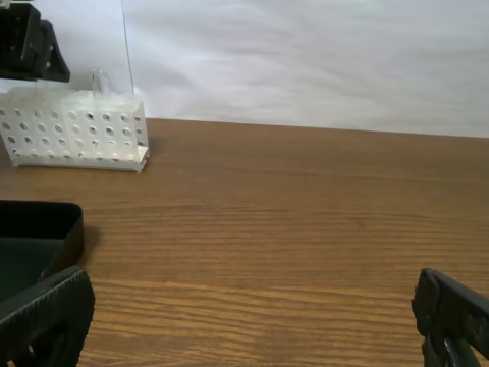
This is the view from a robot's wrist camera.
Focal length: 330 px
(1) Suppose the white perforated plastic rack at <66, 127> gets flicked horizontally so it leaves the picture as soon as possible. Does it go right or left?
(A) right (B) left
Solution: (B)
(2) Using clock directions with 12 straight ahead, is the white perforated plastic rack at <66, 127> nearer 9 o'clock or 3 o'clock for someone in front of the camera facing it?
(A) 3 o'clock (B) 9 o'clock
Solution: (A)
